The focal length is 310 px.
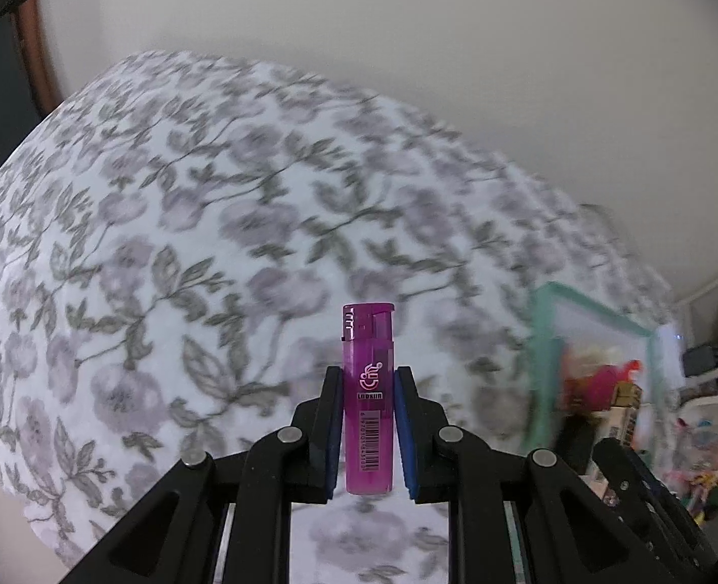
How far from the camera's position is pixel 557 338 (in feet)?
0.798

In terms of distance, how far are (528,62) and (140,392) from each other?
0.566 m

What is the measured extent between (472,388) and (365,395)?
0.536ft

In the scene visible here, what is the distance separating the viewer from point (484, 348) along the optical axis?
0.855 feet

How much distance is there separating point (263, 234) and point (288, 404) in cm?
14.6

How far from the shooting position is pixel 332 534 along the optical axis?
6.91 inches

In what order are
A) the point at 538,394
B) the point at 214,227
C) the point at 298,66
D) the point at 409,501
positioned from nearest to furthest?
the point at 409,501 → the point at 538,394 → the point at 214,227 → the point at 298,66

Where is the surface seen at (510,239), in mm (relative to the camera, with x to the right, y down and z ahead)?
(173, -61, 321)

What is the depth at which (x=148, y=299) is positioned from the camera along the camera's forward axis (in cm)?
21.9

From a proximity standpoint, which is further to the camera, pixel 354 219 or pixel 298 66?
pixel 298 66

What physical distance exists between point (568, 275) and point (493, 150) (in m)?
0.208

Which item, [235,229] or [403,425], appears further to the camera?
[235,229]

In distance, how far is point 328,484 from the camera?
0.230ft

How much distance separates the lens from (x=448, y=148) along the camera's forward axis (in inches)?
14.39

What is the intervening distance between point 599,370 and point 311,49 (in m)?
0.568

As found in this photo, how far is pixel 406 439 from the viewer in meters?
0.086

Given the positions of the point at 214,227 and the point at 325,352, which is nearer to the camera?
the point at 325,352

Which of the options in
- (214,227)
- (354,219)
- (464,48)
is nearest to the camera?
(214,227)

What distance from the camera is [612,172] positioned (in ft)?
1.139

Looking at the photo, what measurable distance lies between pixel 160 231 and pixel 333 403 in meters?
0.249

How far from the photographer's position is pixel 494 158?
0.381 m

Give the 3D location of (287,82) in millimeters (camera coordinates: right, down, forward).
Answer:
(-107, -308, 374)

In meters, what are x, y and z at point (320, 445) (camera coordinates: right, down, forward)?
(-0.011, 0.043, 0.078)
